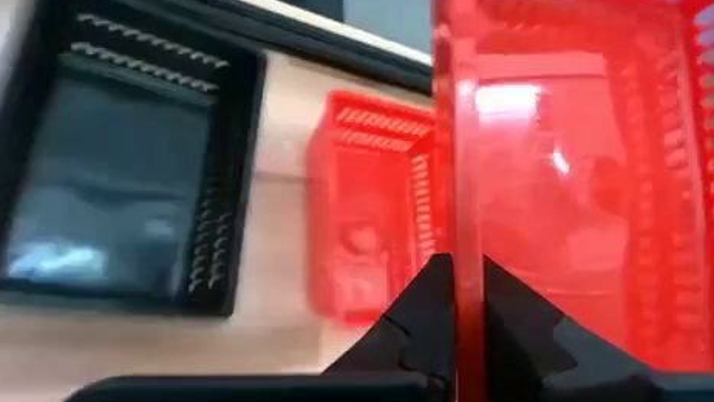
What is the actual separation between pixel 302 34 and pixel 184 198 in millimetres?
150

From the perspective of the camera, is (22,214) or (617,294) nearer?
(617,294)

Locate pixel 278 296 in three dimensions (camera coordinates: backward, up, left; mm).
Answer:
(-333, -62, 50)

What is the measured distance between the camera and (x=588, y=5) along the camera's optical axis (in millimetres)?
180

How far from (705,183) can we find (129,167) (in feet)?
0.952

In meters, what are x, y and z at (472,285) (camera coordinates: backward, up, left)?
(-0.085, -0.014, -0.020)

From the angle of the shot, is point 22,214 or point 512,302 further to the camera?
point 22,214

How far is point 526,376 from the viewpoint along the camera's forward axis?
61 mm

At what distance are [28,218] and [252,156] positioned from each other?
11.5 cm

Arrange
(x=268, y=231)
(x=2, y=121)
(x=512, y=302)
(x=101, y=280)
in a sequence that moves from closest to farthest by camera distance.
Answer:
(x=512, y=302) < (x=2, y=121) < (x=101, y=280) < (x=268, y=231)

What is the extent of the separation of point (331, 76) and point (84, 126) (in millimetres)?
175

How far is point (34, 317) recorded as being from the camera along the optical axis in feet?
0.881

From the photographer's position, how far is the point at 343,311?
33.4 centimetres

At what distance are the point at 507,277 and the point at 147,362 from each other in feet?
0.847

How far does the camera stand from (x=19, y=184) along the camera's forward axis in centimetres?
27.2

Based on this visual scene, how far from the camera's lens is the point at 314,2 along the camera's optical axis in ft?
2.491

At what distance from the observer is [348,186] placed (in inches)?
14.48

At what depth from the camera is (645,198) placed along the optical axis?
0.555ft

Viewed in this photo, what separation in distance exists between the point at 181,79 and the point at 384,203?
16.2 cm

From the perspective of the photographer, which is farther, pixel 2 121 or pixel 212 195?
pixel 212 195

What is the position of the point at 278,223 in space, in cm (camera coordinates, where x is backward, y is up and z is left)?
(-34.4, -1.5, 5.1)

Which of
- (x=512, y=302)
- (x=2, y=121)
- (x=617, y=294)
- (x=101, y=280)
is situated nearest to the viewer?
(x=512, y=302)

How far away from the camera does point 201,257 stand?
0.955ft
